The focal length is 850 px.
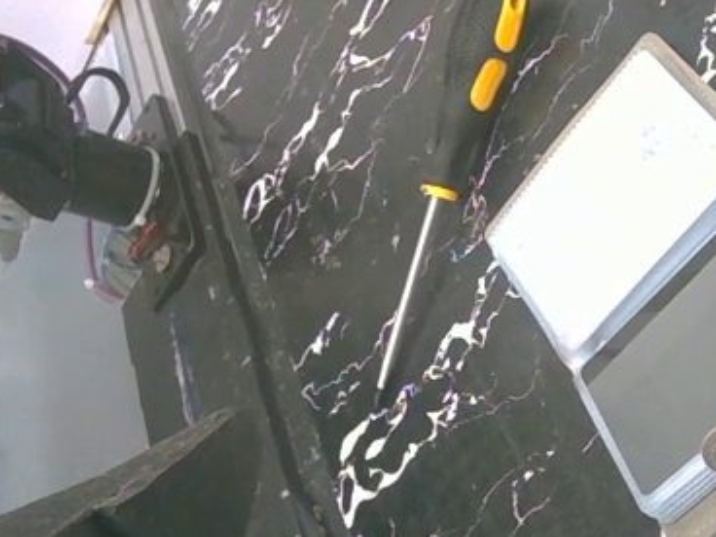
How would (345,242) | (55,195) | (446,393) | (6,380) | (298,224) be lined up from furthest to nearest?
(6,380) → (55,195) → (298,224) → (345,242) → (446,393)

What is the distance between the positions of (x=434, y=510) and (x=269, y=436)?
5.63 inches

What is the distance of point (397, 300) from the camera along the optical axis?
15.70 inches

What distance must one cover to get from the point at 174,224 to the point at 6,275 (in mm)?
435

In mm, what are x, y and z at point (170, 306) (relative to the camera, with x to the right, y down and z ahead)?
(-126, 27, 611)

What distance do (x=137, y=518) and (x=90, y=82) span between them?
33.17 inches

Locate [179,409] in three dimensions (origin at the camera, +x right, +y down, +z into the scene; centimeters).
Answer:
(-11.0, 9.0, 55.7)

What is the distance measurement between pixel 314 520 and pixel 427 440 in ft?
0.293

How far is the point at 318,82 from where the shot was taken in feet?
1.692

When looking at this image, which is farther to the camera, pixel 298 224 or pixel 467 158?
pixel 298 224

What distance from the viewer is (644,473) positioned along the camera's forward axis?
0.810 ft

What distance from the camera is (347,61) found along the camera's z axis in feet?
1.618

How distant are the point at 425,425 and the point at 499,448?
4.7 centimetres

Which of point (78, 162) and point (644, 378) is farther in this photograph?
point (78, 162)

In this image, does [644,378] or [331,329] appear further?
[331,329]

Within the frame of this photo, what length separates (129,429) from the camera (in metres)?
0.616

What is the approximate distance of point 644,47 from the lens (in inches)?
11.84

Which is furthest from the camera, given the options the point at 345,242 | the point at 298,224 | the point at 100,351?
the point at 100,351

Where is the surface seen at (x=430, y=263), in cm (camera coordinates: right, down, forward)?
(3.4, -0.2, 38.5)

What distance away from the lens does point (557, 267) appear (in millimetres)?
300

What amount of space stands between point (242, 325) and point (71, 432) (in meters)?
0.263

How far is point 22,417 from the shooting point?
0.816 m

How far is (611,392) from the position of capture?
0.878 ft
